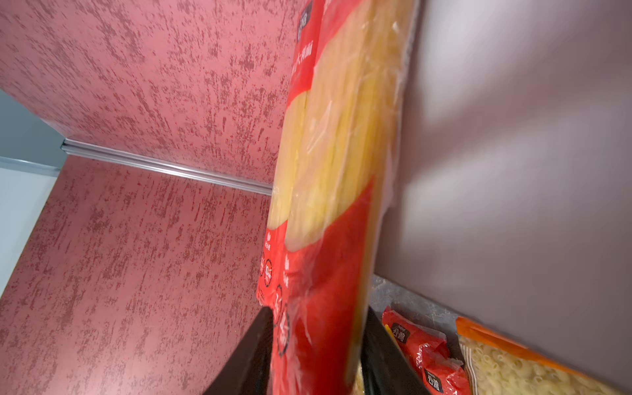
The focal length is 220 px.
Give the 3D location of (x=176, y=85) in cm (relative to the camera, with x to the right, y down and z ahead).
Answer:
(-26.1, -19.2, 42.7)

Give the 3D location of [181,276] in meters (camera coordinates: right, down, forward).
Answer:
(-0.434, 0.261, 0.735)

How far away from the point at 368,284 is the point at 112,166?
96.1 cm

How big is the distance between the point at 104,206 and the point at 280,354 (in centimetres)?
89.2

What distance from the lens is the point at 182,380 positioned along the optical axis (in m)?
0.67

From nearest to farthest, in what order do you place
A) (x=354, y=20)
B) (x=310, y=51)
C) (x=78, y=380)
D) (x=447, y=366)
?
(x=354, y=20) → (x=310, y=51) → (x=447, y=366) → (x=78, y=380)

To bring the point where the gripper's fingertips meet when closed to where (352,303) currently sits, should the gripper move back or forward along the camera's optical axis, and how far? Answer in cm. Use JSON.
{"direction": "back", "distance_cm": 1.8}

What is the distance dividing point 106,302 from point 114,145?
17.47 inches

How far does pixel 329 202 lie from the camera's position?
8.3 cm

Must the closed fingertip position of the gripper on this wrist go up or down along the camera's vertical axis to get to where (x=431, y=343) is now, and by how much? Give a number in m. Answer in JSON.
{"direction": "down", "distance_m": 0.206}

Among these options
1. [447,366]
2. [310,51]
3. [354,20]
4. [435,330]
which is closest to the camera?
[354,20]

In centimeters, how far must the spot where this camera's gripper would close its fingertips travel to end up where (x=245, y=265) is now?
78.9

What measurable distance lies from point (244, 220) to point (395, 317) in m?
0.60

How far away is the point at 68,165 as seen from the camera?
69.9 cm

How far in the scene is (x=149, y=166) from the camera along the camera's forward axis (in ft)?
2.52

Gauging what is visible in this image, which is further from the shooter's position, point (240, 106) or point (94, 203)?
point (94, 203)

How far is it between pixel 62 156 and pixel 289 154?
923 millimetres

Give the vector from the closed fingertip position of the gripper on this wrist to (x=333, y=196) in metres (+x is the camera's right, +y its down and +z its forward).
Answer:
(0.009, -0.049, -0.012)

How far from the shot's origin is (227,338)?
738 mm

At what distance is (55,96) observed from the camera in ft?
1.60

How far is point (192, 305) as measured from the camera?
0.73 meters

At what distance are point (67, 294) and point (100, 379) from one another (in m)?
0.24

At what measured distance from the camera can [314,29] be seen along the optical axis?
190 millimetres

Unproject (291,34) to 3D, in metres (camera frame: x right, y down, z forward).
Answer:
(-0.029, -0.212, 0.319)

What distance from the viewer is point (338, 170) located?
8.3 centimetres

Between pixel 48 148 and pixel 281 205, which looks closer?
pixel 281 205
